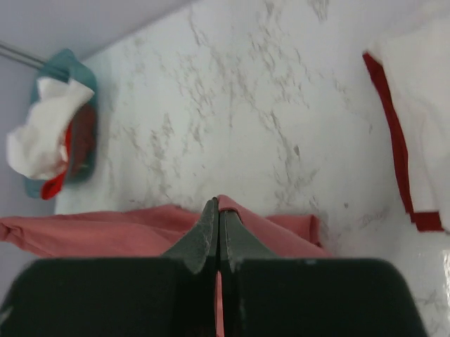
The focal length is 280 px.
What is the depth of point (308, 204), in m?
0.360
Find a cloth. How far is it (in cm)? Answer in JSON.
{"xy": [36, 154], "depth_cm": 61.2}
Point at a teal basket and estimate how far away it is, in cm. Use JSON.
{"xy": [63, 67], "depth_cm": 70.5}
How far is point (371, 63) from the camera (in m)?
0.314
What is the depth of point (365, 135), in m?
0.331
